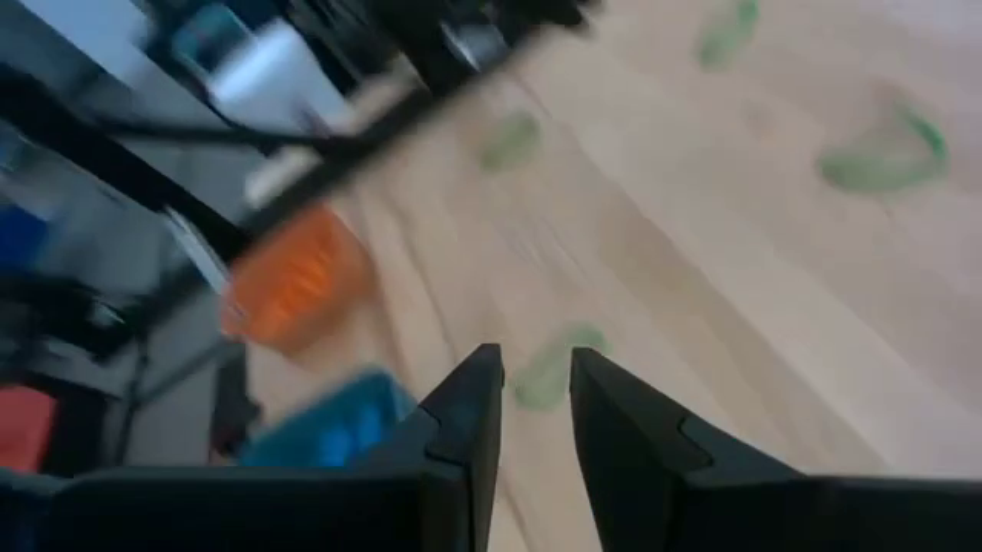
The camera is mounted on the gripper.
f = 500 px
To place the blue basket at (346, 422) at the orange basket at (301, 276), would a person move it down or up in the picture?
up
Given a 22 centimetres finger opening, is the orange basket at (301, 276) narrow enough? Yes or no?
Yes.
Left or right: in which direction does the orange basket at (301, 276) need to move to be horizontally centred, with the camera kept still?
right
